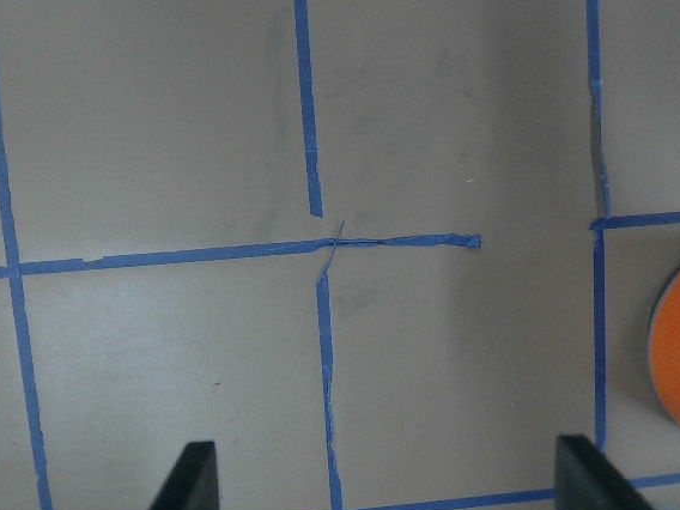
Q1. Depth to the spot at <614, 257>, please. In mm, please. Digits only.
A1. 476

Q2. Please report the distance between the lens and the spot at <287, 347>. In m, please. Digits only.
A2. 0.469

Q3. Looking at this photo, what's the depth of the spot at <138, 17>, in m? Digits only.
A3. 0.425

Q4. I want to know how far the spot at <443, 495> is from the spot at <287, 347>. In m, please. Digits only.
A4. 0.194

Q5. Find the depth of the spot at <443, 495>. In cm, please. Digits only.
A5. 49.5

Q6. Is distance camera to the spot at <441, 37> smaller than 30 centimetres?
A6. no

